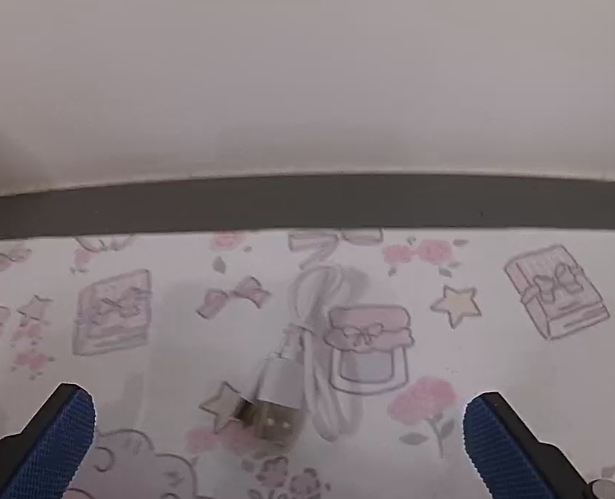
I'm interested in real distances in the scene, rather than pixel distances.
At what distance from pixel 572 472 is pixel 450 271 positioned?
112 millimetres

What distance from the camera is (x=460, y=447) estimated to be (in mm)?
127

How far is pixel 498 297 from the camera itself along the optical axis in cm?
16.5

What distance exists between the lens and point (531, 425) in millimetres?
127

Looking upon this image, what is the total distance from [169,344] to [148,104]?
126mm

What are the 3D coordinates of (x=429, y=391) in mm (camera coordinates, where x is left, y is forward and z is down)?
(-41, 142, 47)

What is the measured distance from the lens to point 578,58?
0.549ft

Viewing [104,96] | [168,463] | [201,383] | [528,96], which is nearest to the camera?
[168,463]

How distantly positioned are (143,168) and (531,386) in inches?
8.87

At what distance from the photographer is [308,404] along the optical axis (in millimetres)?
143

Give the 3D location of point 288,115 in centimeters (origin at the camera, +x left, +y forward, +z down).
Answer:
(0.9, 21.5, -6.5)

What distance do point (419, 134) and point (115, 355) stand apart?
17.2 centimetres

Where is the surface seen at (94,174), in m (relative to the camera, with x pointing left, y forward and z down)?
(0.131, 0.254, -0.047)

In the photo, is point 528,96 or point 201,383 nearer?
point 201,383

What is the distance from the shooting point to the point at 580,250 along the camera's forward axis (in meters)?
0.175

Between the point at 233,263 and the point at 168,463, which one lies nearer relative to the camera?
the point at 168,463

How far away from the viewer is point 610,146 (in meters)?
0.196

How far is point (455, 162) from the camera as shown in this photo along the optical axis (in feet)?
0.725

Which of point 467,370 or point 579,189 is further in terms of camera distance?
point 579,189

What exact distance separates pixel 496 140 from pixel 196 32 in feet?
0.499

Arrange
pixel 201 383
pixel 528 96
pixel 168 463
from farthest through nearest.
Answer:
pixel 528 96
pixel 201 383
pixel 168 463

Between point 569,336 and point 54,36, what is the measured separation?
0.886ft

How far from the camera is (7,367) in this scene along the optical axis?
166 mm
